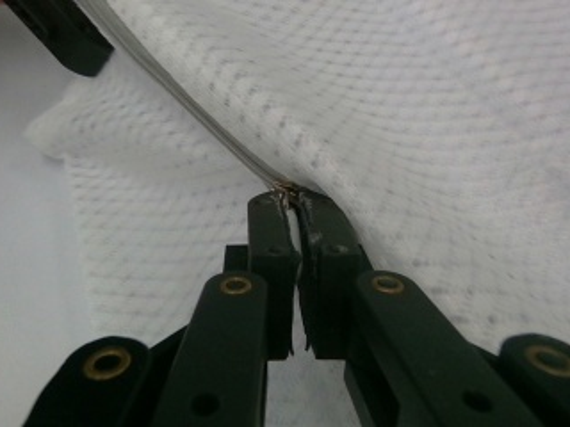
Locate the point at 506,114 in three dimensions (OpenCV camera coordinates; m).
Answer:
(0.079, -0.035, 0.141)

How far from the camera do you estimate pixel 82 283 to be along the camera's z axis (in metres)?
0.152

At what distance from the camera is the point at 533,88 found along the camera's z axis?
142 mm

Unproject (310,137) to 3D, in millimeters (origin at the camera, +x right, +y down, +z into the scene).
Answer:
(6, -19, 97)

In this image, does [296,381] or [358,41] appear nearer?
[296,381]

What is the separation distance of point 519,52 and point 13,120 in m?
0.236

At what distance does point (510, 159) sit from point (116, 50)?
147 millimetres

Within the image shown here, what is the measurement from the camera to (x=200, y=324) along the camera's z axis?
5.9 cm

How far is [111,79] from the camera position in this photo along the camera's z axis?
0.517 ft

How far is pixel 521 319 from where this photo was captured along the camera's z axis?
0.308ft

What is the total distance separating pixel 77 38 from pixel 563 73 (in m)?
0.178

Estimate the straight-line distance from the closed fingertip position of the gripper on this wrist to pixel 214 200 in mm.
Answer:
42

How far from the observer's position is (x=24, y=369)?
0.145 metres

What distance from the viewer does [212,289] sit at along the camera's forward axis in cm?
6.8

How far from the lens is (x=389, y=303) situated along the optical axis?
0.066 metres

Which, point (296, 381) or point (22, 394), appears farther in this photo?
point (22, 394)

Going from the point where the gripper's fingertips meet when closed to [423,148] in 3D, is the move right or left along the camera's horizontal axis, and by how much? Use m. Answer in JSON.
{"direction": "right", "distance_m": 0.045}

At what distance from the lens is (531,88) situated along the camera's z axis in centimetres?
14.2

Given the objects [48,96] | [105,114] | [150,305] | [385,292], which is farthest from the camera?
[48,96]

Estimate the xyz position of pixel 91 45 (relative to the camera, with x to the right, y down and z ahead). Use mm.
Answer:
(-73, -63, 141)

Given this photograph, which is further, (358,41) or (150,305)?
(358,41)

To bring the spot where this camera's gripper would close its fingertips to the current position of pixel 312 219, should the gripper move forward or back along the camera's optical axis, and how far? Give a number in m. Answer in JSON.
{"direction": "back", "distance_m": 0.025}

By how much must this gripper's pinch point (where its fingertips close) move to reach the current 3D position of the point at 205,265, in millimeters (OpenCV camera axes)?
(-31, 12, 19)

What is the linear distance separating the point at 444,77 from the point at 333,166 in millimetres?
86

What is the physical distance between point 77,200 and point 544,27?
20.1 centimetres

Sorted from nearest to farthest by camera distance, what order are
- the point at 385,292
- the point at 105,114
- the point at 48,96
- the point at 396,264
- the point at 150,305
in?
the point at 385,292
the point at 396,264
the point at 150,305
the point at 105,114
the point at 48,96

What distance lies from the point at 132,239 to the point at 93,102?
6.5cm
